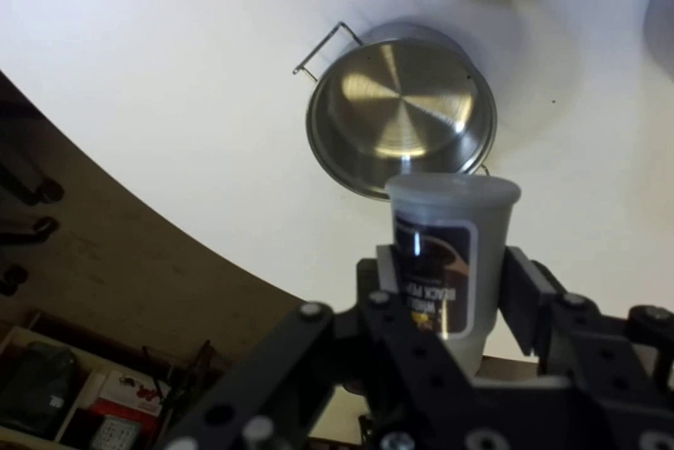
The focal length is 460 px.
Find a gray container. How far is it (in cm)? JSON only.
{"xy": [449, 269], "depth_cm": 15.0}
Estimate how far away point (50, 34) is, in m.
0.259
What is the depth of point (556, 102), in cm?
25.9
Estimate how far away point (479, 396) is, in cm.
8.6
